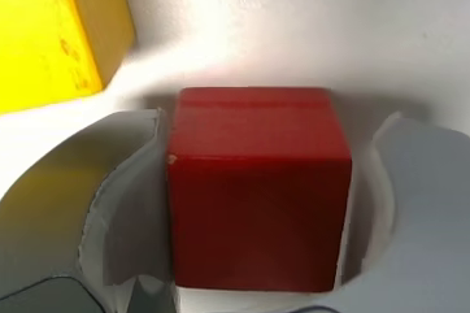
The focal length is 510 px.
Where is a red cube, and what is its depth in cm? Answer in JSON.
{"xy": [259, 155], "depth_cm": 10.9}
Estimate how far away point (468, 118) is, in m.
0.141
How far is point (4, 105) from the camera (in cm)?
11.0
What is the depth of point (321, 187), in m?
0.110
